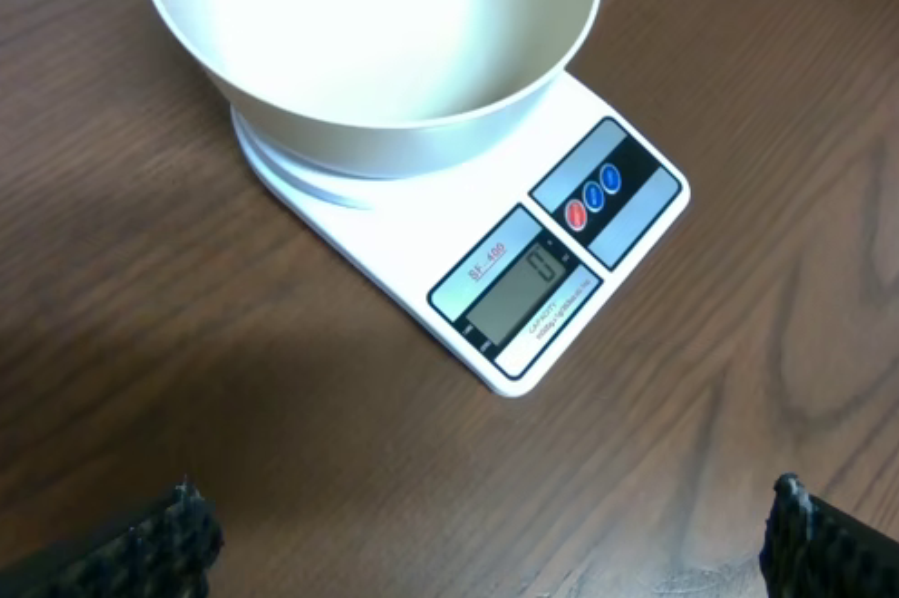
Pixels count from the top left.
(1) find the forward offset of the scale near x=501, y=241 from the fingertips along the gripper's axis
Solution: About 19.0 cm
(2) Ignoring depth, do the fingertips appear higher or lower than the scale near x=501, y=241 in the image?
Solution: Lower
